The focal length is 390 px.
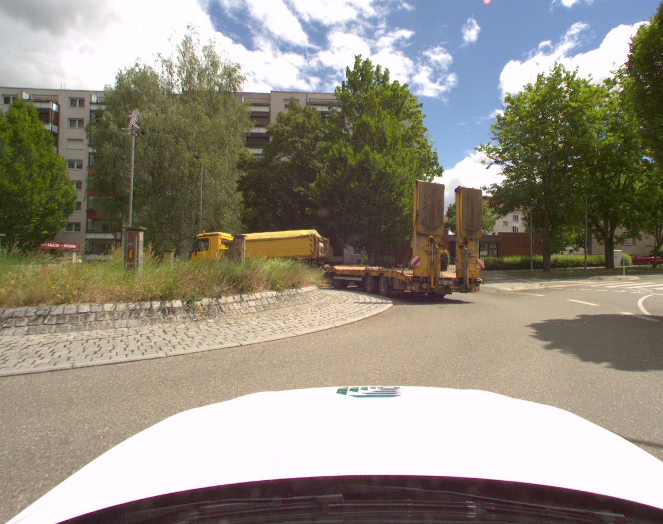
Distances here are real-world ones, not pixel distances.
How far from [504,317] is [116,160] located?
3277cm

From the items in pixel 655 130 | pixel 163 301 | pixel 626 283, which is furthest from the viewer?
pixel 626 283

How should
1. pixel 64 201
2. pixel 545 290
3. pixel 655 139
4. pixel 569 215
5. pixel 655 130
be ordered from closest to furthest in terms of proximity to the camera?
1. pixel 655 130
2. pixel 655 139
3. pixel 545 290
4. pixel 64 201
5. pixel 569 215

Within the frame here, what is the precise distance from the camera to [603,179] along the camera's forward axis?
97.2 ft

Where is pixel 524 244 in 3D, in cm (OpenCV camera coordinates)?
(2162, -195, 4174)

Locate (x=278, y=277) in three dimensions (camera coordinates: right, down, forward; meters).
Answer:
(-1.23, 0.36, 9.76)

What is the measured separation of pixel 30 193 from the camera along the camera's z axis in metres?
22.1

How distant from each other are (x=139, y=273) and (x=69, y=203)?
19149mm

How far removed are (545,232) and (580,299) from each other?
60.3ft

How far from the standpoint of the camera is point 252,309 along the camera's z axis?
336 inches

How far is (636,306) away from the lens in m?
10.7

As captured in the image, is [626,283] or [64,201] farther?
[64,201]

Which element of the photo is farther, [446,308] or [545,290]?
[545,290]

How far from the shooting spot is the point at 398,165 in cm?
2391

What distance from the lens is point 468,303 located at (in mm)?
11267

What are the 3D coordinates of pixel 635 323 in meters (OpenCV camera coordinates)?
(6.45, 1.28, 7.83)

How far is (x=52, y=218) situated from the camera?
76.0 feet

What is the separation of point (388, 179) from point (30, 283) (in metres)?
18.4

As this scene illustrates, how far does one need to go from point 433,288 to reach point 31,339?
8.76 m

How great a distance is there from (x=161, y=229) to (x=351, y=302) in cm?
2365

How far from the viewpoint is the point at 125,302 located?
7.37 m

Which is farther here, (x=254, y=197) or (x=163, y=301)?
(x=254, y=197)

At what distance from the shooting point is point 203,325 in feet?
23.2
